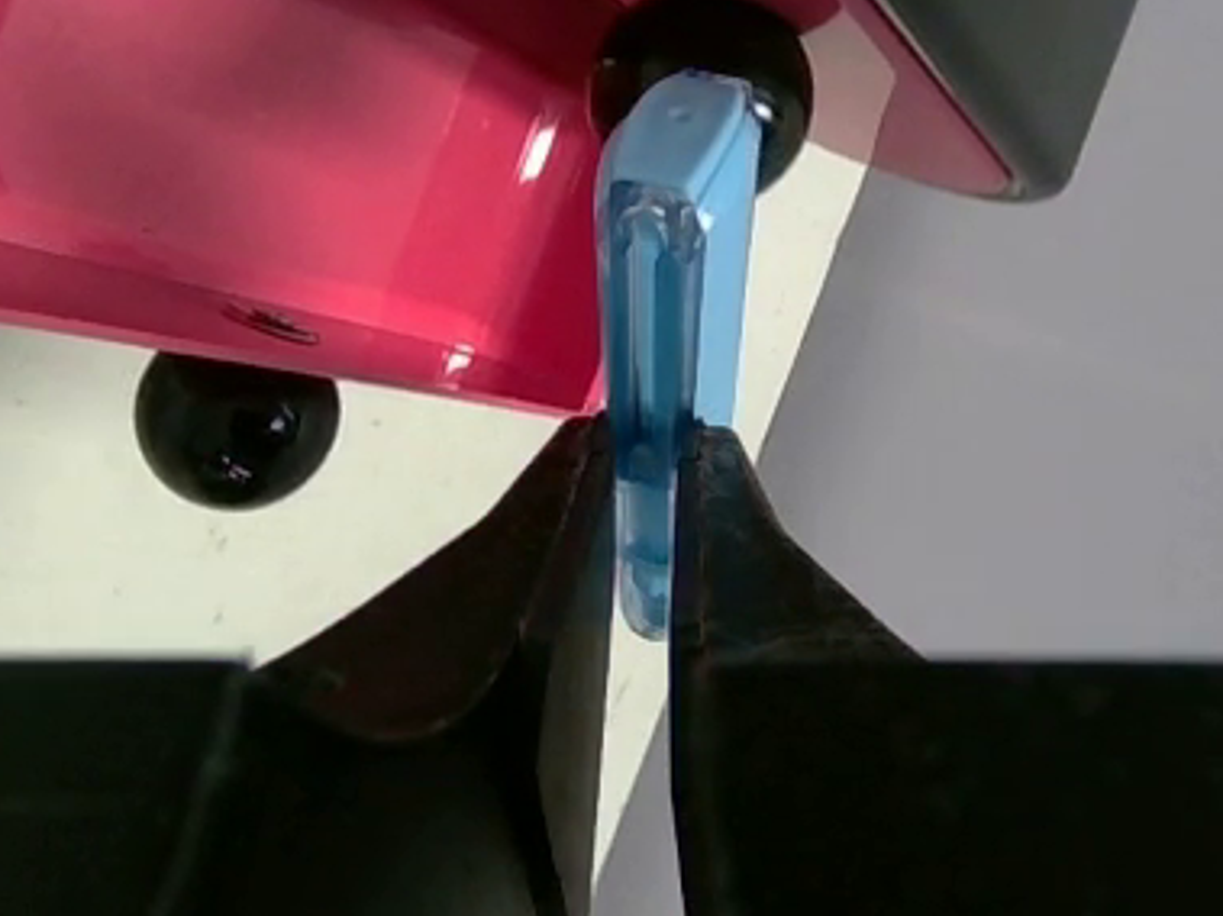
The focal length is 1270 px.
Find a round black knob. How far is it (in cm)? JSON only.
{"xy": [227, 433], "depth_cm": 19.5}
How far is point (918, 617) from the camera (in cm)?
63.2
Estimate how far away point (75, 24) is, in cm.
19.9
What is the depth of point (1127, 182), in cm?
62.9
